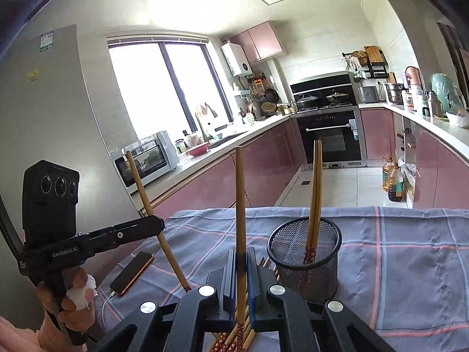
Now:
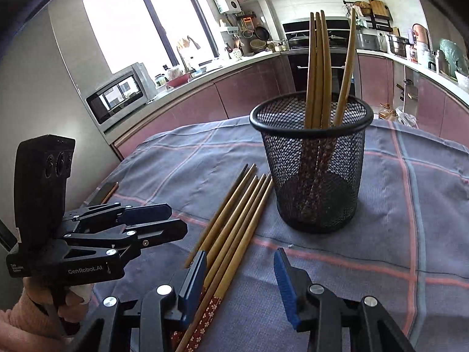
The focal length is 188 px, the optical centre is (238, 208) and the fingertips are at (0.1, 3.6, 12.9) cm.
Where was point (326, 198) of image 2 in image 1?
[312, 291]
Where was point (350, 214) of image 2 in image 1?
[330, 296]
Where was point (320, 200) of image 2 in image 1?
[307, 293]
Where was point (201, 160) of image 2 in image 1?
[228, 249]
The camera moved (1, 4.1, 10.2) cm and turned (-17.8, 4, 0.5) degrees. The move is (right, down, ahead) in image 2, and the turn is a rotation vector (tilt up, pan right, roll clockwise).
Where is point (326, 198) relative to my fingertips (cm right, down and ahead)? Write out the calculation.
In image 1: (312, 291)
Lens distortion: too large to triangulate
Depth: about 12.5 cm
Right of the camera: about 6.3 cm
Down from the camera: about -0.7 cm
Offset = (right, down, depth) - fingertips = (6.3, -0.7, 12.5) - (0.1, 3.6, 12.9) = (6.2, -4.3, -0.4) cm
If I closed now, would that point be between the fingertips? no
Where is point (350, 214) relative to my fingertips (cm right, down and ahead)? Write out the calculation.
In image 1: (330, 296)
Lens distortion: too large to triangulate
Depth: about 14.2 cm
Right of the camera: about 9.6 cm
Down from the camera: about 0.5 cm
Offset = (right, down, depth) - fingertips = (9.6, 0.5, 14.2) - (0.1, 3.6, 12.9) = (9.5, -3.1, 1.3) cm
If I closed now, would that point be between the fingertips? no
